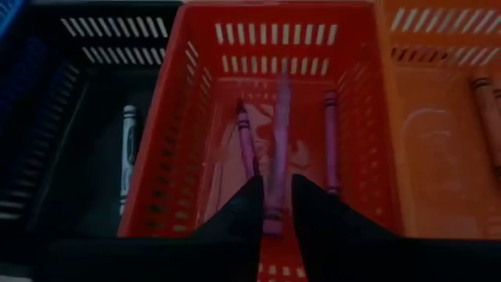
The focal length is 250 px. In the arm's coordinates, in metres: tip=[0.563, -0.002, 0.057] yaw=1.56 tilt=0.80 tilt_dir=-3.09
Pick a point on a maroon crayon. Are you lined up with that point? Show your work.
Maroon crayon: pixel (279, 149)
Going straight down, the gripper lands at: (277, 205)
Error right in the image ≈ 0.003 m
Error up in the image ≈ 0.036 m
Image right, in the arm's axes = (cos(yaw), sin(yaw)) = (cos(1.56), sin(1.56)) = (0.011, 1.000)
Image up, in the arm's axes = (-sin(yaw), cos(yaw)) = (-1.000, 0.011)
Move = error right × image right + error up × image up = 0.003 × (0.011, 1.000) + 0.036 × (-1.000, 0.011) = (-0.036, 0.003) m
New position = tip + move = (0.563, -0.002) + (-0.036, 0.003) = (0.527, 0.001) m
Length of the move = √((-0.036)² + 0.003²) = 0.036 m
Lined up (within 0.02 m)? 0.036 ≥ 0.02, so no
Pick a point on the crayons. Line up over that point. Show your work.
Crayons: pixel (330, 141)
Going straight down, the gripper lands at: (277, 205)
Error right in the image ≈ 0.037 m
Error up in the image ≈ 0.040 m
Image right, in the arm's axes = (cos(yaw), sin(yaw)) = (cos(1.56), sin(1.56)) = (0.011, 1.000)
Image up, in the arm's axes = (-sin(yaw), cos(yaw)) = (-1.000, 0.011)
Move = error right × image right + error up × image up = 0.037 × (0.011, 1.000) + 0.040 × (-1.000, 0.011) = (-0.040, 0.037) m
New position = tip + move = (0.563, -0.002) + (-0.040, 0.037) = (0.523, 0.035) m
Length of the move = √((-0.040)² + 0.037²) = 0.054 m
Lined up before moving (within 0.02 m)? 0.054 ≥ 0.02, so no
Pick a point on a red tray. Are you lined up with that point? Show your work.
Red tray: pixel (176, 124)
Going straight down, the gripper lands at: (277, 205)
Error right in the image ≈ -0.053 m
Error up in the image ≈ 0.038 m
Image right, in the arm's axes = (cos(yaw), sin(yaw)) = (cos(1.56), sin(1.56)) = (0.011, 1.000)
Image up, in the arm's axes = (-sin(yaw), cos(yaw)) = (-1.000, 0.011)
Move = error right × image right + error up × image up = -0.053 × (0.011, 1.000) + 0.038 × (-1.000, 0.011) = (-0.039, -0.053) m
New position = tip + move = (0.563, -0.002) + (-0.039, -0.053) = (0.524, -0.055) m
Length of the move = √((-0.039)² + (-0.053)²) = 0.066 m
Lined up (within 0.02 m)? 0.066 ≥ 0.02, so no
